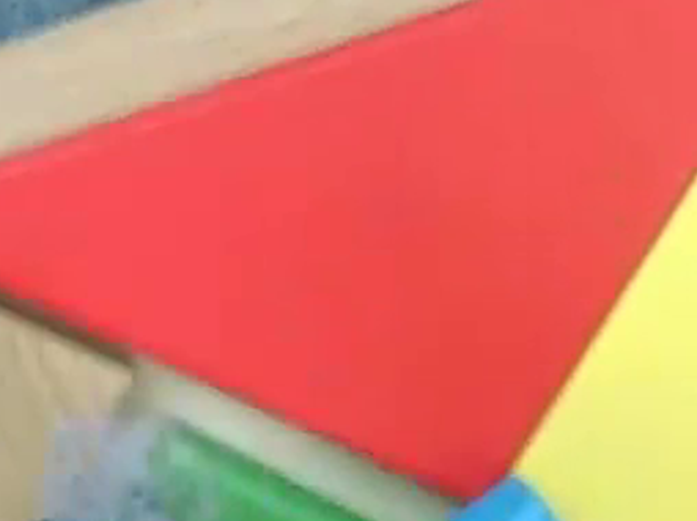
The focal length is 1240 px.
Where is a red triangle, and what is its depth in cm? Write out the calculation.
Pixel: (380, 234)
Edge pixels: (368, 40), (509, 461)
Size in the image = √((509 - 368)² + (461 - 40)²) = 444 px
True size ≈ 4.3 cm
Depth = focal length × true size / size in the image = 1240 × 4.3 / 444 = 12.0 cm
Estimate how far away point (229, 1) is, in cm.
11.1
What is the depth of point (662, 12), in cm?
11.0
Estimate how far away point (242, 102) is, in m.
0.113
